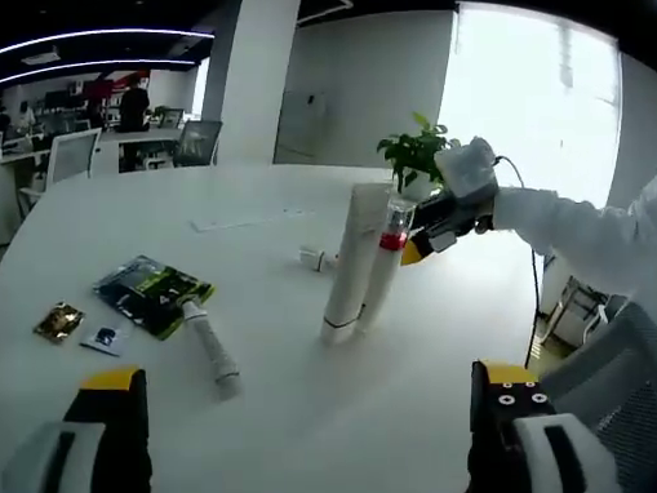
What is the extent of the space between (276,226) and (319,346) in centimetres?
33.9

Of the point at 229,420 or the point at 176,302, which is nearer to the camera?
the point at 229,420

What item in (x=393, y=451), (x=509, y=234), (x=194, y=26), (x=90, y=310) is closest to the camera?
(x=393, y=451)

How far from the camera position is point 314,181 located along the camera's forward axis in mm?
1028

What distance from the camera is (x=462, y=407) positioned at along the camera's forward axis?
0.779ft

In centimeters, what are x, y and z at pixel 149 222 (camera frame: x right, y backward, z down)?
(-37.1, -47.7, -4.9)

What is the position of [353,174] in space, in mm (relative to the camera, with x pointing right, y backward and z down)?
(125, -1330, -357)

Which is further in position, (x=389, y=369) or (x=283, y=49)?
(x=283, y=49)

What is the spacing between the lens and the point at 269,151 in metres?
2.985

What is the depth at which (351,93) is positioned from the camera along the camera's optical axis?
9.380ft

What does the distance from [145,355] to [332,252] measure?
0.369 meters

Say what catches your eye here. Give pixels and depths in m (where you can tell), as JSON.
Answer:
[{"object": "potted plant", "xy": [414, 154], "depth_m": 0.992}, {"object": "tall white tube", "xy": [346, 262], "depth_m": 0.254}, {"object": "mesh chair", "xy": [627, 372]}, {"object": "longer white tube", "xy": [207, 346], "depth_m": 0.229}, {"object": "green packet", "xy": [154, 294], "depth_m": 0.299}, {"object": "round white table", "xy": [279, 448], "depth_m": 0.178}]

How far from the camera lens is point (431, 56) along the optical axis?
2110mm

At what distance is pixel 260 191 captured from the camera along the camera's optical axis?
0.794m

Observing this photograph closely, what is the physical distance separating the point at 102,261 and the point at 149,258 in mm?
87

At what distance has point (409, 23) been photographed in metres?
2.127

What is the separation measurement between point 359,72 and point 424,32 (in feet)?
3.073

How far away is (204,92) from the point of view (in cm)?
264.9
